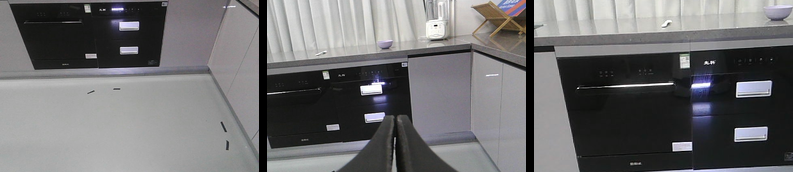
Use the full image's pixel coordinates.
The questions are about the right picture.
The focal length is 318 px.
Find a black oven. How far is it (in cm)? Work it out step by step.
Position in the image: (628, 112)
Opposite edges: (568, 116), (690, 110)
Apparent size = sqrt((690 - 568)^2 + (116 - 110)^2) = 122 px
True size ≈ 57.1 cm
Distance = focal length * true size / apparent size = 318 * 57.1 / 122 = 148.8 cm
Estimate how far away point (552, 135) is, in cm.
154.1
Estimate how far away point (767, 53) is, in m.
1.400
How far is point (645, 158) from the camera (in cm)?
161.8
